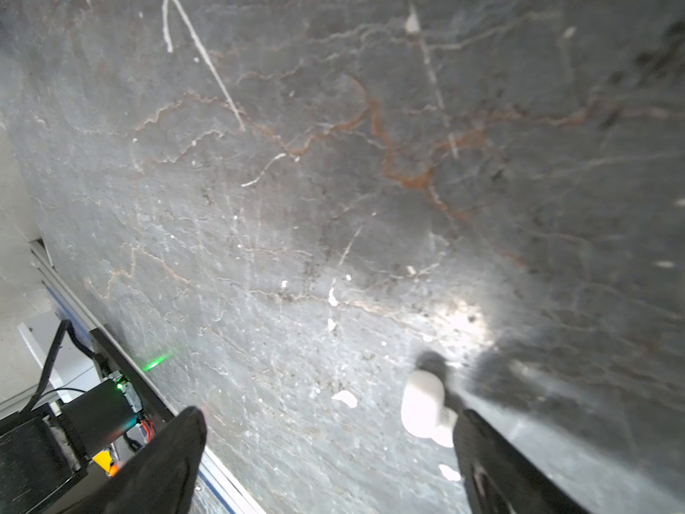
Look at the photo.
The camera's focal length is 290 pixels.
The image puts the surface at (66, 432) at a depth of 28.2 centimetres.
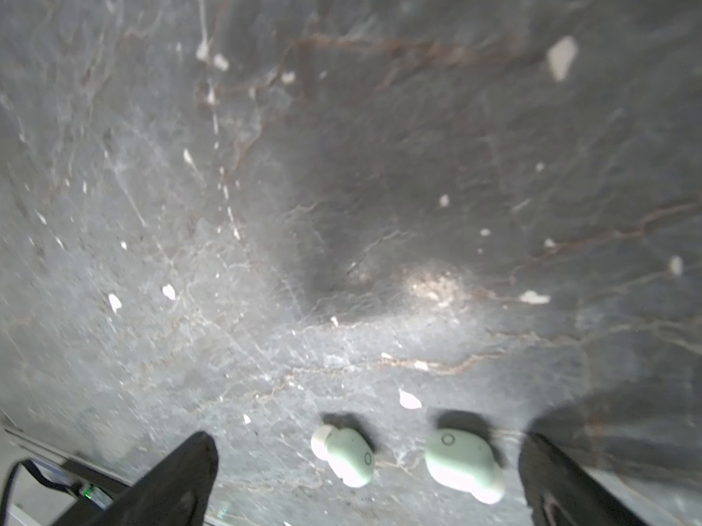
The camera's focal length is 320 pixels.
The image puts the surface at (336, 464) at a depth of 11.9 centimetres.
